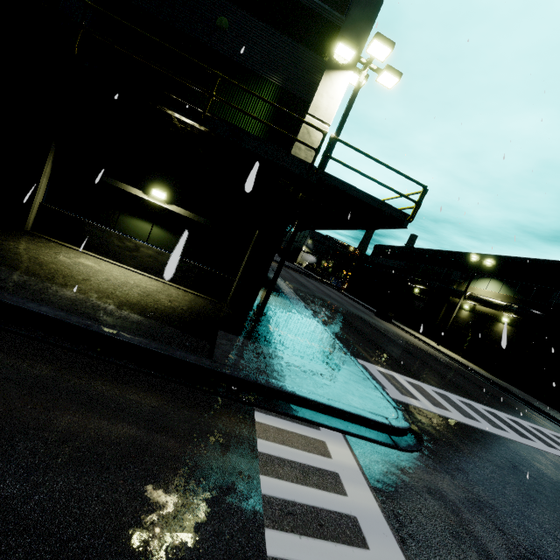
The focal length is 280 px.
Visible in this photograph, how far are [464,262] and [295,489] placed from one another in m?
35.7

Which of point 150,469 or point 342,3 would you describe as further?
point 342,3

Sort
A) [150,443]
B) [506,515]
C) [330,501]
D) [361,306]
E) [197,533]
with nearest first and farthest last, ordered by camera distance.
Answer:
[197,533]
[150,443]
[330,501]
[506,515]
[361,306]

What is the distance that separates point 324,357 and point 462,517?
195 inches

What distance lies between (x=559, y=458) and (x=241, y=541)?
13497 mm

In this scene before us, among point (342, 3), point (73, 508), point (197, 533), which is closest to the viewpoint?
point (73, 508)

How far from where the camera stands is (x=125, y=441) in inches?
136

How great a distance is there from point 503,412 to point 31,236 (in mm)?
20908

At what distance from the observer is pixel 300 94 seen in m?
9.98

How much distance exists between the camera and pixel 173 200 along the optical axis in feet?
32.7

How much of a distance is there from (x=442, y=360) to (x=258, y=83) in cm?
2275

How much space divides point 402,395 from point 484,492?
3.92m

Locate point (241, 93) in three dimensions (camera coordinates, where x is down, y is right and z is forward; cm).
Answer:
(-647, -132, 970)

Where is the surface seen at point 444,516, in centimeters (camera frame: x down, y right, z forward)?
(387, 268, 458)

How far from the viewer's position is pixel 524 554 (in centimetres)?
452

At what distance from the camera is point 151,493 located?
9.85 ft

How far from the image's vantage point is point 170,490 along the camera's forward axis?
10.2ft

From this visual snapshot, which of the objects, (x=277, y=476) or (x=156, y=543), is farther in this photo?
(x=277, y=476)

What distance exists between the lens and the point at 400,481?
4.98 metres

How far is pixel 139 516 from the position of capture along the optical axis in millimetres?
2736

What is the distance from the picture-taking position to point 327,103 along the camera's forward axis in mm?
9969

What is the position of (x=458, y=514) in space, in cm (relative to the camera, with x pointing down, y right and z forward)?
(400, 305, 479)

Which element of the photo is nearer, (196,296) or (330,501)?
(330,501)
